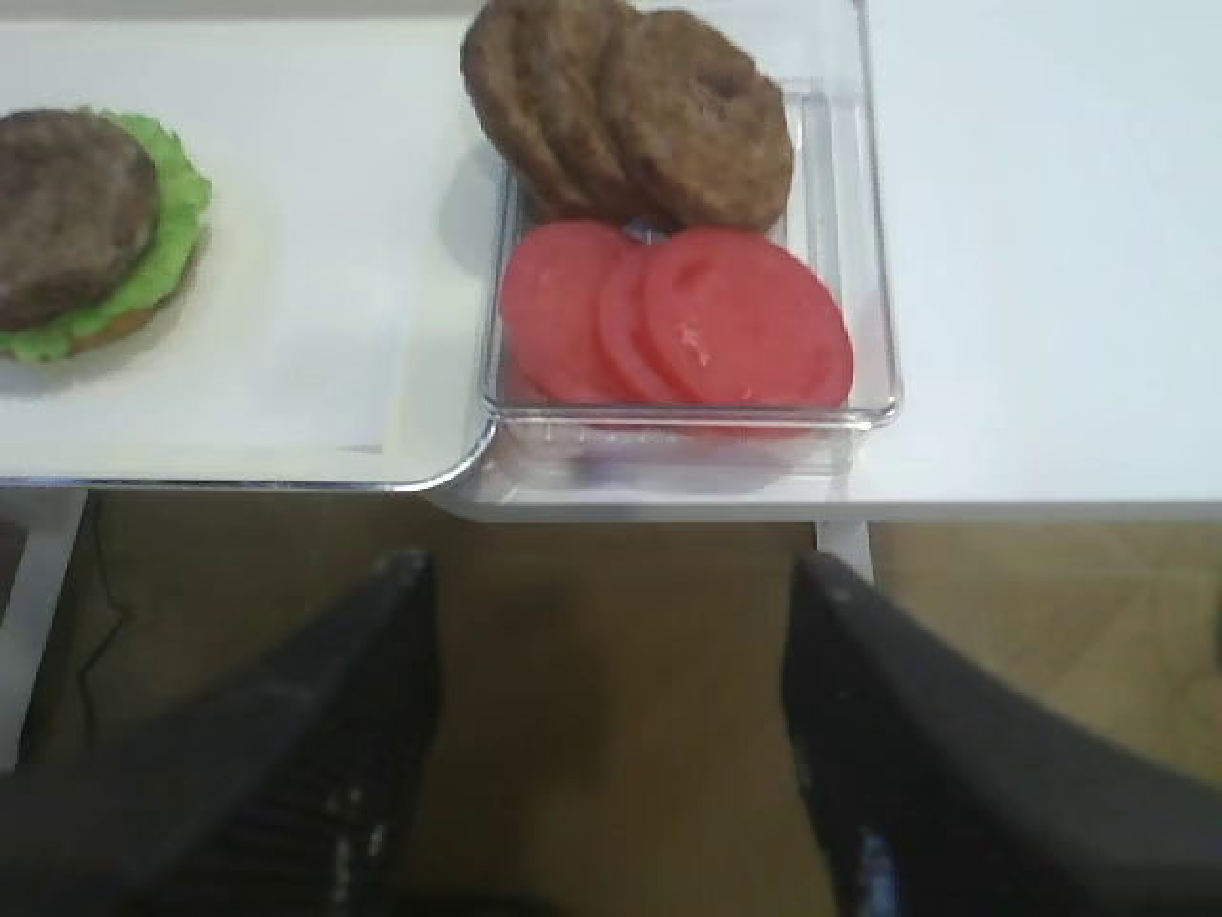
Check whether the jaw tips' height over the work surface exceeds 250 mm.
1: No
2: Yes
1

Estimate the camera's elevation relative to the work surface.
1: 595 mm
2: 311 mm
2

